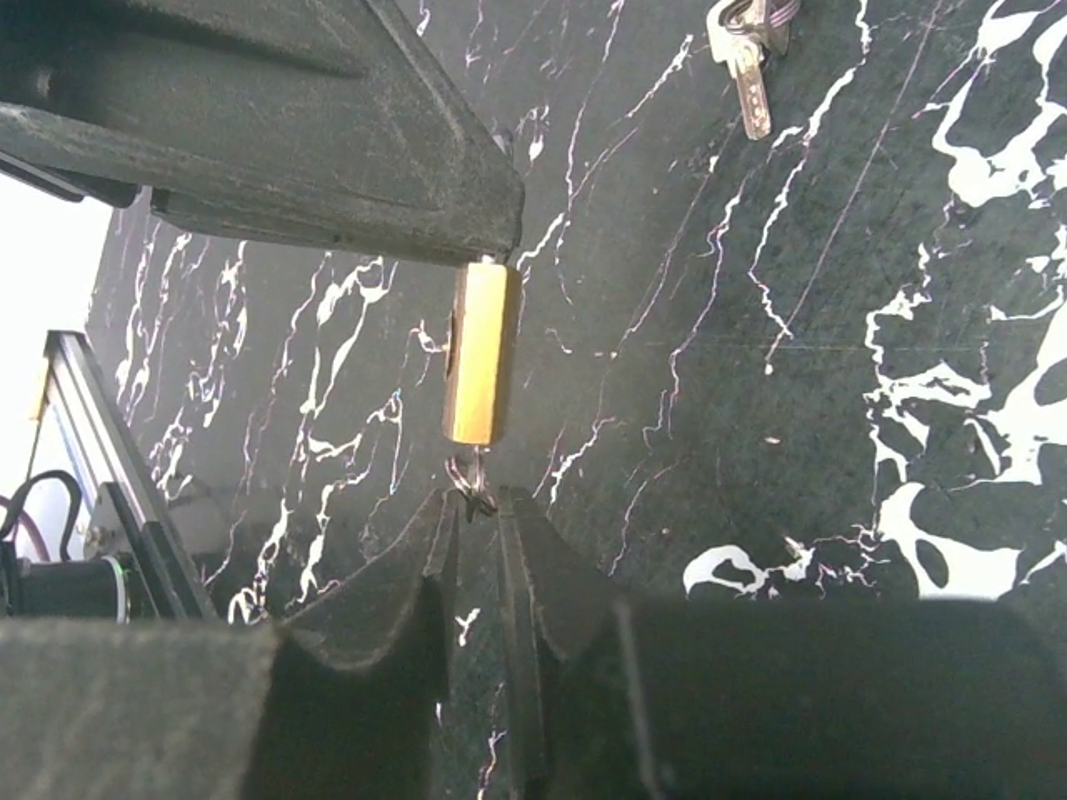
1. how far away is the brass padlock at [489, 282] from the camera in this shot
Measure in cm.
Depth: 12 cm.
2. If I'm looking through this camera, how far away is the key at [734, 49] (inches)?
That's 7 in.
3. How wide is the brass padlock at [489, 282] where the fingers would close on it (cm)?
roughly 1 cm
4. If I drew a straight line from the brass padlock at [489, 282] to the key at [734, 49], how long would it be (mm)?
Around 120 mm, point to point.
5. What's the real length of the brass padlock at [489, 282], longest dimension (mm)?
I'd say 31 mm.
